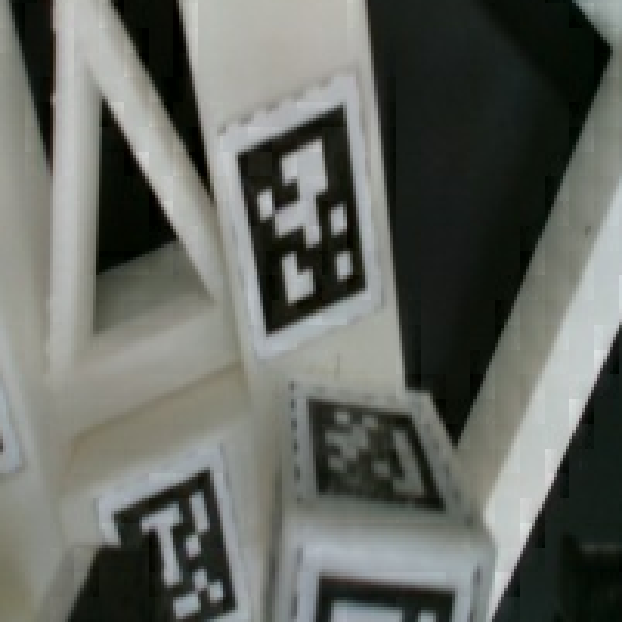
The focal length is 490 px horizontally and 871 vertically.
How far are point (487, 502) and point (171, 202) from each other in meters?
0.146

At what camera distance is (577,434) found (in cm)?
22.2

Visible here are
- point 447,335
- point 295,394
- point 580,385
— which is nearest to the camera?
point 295,394

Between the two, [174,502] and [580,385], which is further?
[580,385]

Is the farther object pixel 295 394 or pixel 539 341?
pixel 539 341

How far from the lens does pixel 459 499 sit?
0.070 m

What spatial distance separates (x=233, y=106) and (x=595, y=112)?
161mm

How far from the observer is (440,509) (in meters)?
0.074

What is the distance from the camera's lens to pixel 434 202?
0.645 ft

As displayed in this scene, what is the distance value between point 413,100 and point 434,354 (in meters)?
0.061

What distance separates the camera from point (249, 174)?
90 millimetres

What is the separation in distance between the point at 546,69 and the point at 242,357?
147 millimetres

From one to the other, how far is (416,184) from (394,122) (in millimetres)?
17

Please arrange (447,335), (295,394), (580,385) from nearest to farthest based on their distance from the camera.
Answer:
(295,394), (580,385), (447,335)

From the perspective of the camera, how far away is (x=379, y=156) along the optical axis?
3.61 inches

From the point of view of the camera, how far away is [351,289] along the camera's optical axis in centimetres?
9.6

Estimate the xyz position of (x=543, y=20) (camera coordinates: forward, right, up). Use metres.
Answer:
(0.184, 0.088, 0.062)

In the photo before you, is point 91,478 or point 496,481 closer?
point 91,478

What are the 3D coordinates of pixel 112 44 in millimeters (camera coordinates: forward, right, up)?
(93, -37, 28)

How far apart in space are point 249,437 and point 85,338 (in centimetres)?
3.7

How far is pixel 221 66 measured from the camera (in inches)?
3.40

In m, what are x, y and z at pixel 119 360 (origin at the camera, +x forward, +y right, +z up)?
(0.103, -0.040, -0.006)

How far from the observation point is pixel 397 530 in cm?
7.2
